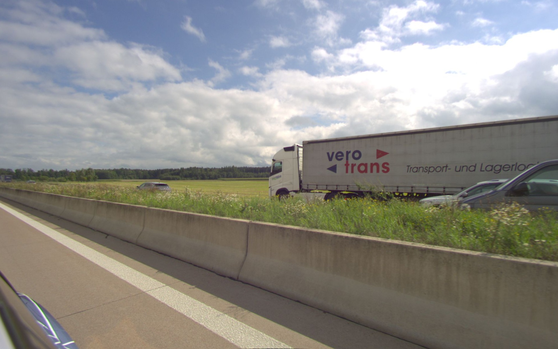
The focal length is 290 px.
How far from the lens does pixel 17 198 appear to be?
19322 millimetres

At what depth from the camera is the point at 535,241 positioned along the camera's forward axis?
7.99 ft

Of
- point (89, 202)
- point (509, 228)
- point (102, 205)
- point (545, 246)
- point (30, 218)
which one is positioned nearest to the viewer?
point (545, 246)

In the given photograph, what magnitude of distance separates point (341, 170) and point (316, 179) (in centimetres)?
173

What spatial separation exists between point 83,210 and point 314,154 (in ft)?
38.7

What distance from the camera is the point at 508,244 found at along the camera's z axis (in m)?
2.53

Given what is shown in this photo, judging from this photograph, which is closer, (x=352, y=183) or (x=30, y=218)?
(x=30, y=218)

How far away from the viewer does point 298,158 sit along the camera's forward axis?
1806 cm

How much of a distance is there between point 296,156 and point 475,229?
1536cm

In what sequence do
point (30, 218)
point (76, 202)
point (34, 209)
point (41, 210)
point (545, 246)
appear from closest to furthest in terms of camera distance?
point (545, 246), point (76, 202), point (30, 218), point (41, 210), point (34, 209)

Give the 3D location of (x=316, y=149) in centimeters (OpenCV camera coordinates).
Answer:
(246, -140, 1716)

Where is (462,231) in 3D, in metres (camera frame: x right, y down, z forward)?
(2.19, 0.65, 3.37)

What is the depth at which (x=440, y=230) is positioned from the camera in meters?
3.04

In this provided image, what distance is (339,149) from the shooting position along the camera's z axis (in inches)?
632

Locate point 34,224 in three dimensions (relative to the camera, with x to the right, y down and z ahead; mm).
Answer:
(-8044, 1662, 9716)

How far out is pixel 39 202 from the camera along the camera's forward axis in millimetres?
14561

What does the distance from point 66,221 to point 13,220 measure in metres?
2.38

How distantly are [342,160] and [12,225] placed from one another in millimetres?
14071

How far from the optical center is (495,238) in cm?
287

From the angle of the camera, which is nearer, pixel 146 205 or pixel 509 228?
pixel 509 228

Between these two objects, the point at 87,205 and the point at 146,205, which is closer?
the point at 146,205

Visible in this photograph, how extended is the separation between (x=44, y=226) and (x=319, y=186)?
12586 mm

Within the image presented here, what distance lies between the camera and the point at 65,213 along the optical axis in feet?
35.8
